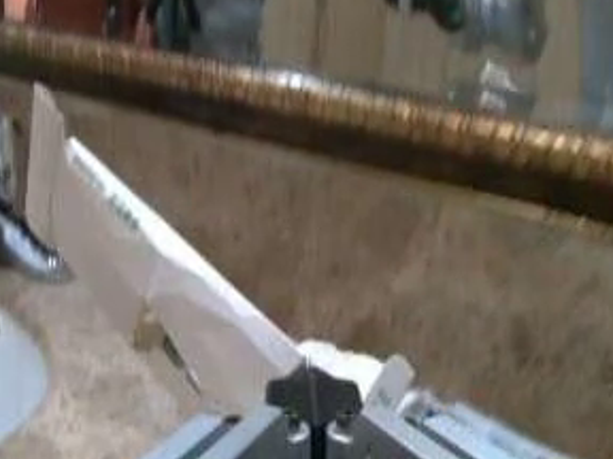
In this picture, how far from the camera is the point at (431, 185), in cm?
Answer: 54.1 centimeters
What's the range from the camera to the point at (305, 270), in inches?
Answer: 24.0 inches
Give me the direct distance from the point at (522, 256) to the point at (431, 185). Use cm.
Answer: 7.8 centimeters
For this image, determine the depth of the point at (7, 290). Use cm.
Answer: 66.6 centimeters
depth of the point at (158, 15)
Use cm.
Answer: 166.1 centimeters
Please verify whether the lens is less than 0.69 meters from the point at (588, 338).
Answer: Yes
